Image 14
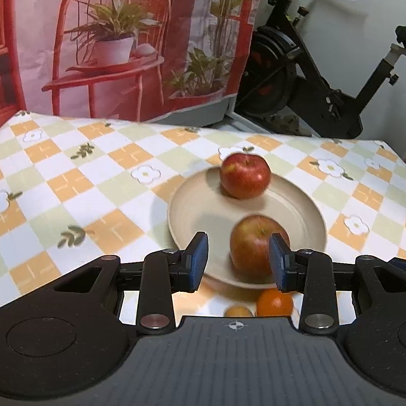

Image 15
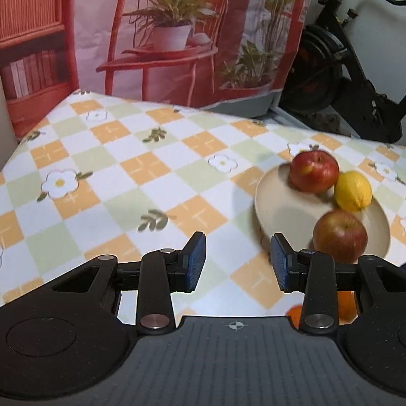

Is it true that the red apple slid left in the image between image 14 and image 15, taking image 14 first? no
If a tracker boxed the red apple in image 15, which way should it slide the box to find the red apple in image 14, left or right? left
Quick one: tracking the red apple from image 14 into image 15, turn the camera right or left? right
